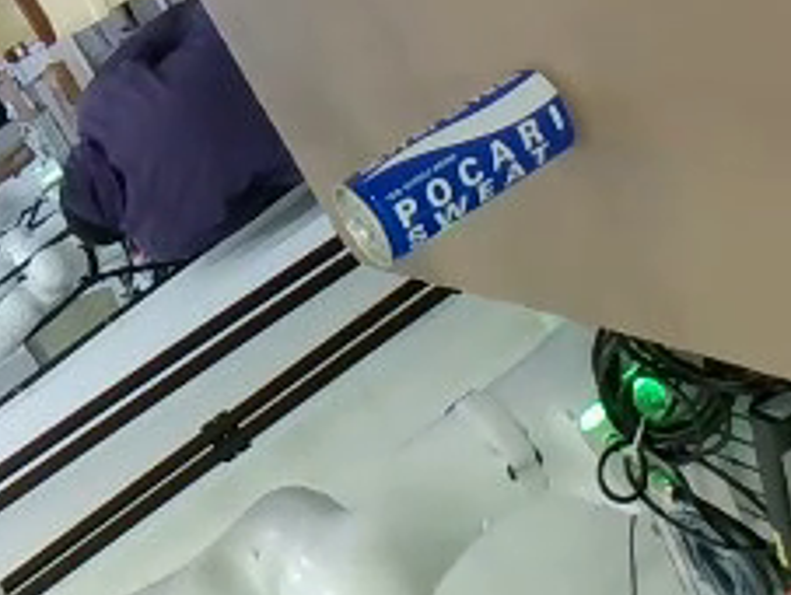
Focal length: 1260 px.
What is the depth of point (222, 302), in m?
1.802
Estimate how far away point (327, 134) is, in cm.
107.5
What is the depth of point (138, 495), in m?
1.763
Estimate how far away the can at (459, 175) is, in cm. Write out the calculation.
Physical span ~ 4.7 cm
Edge pixels: (431, 130), (478, 205)
Span in the image = sqrt((478 - 431)**2 + (205 - 130)**2) = 89 px
Depth = focal length * physical span / span in the image = 1260 * 4.7 / 89 = 66.5 cm
